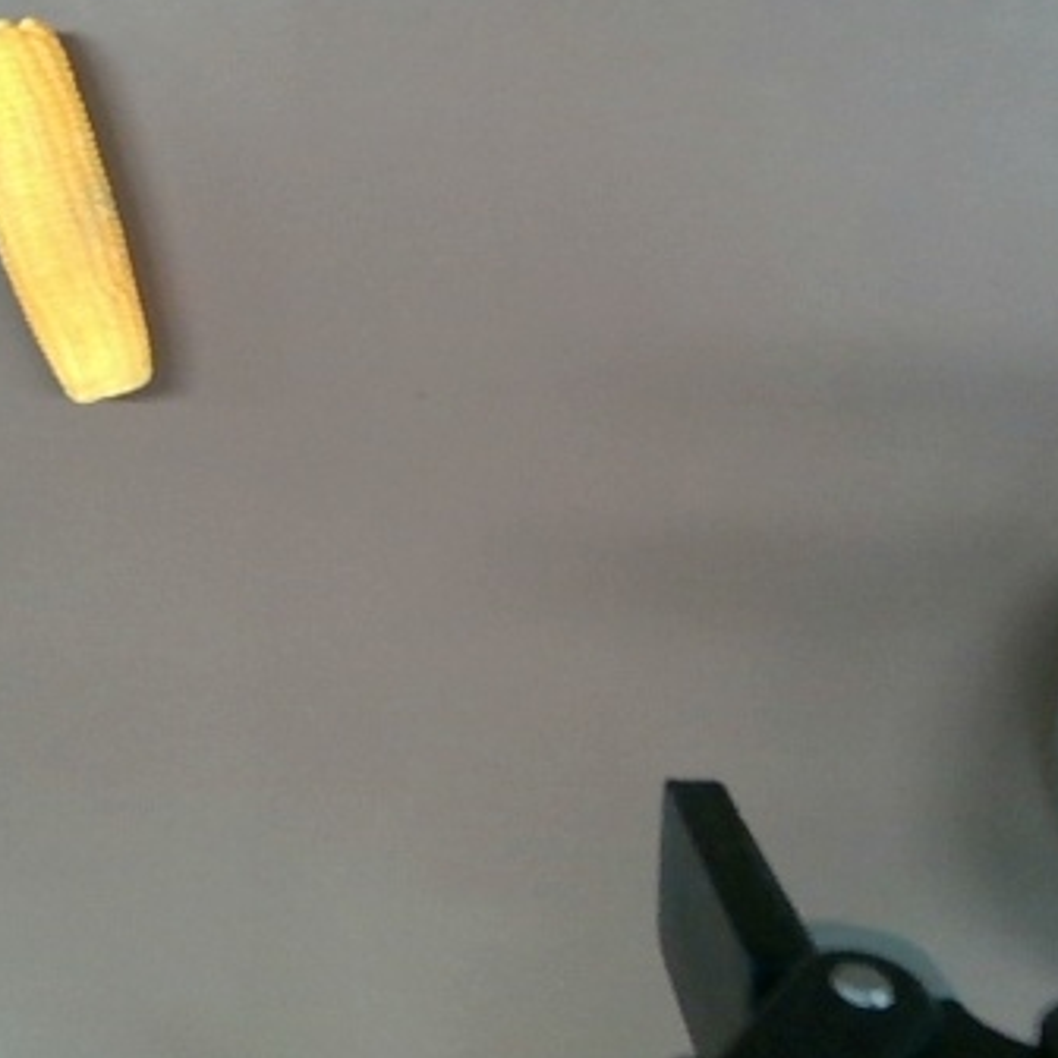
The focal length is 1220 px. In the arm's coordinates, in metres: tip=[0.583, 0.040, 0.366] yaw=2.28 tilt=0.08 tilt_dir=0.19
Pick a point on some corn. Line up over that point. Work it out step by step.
Corn: pixel (4, 73)
Going straight down, the gripper lands at: (395, 344)
Error right in the picture ~ -0.147 m
Error up in the picture ~ 0.114 m
Picture right, in the arm's axes = (cos(yaw), sin(yaw)) = (cos(2.28), sin(2.28)) = (-0.651, 0.759)
Picture up, in the arm's axes = (-sin(yaw), cos(yaw)) = (-0.759, -0.651)
Move = error right * picture right + error up * picture up = -0.147 * (-0.651, 0.759) + 0.114 * (-0.759, -0.651) = (0.009, -0.186) m
New position = tip + move = (0.583, 0.040) + (0.009, -0.186) = (0.592, -0.146) m
Distance to move = sqrt(0.009**2 + (-0.186)**2) = 0.186 m
Lined up already (within 0.02 m)? 0.186 >= 0.02, so no
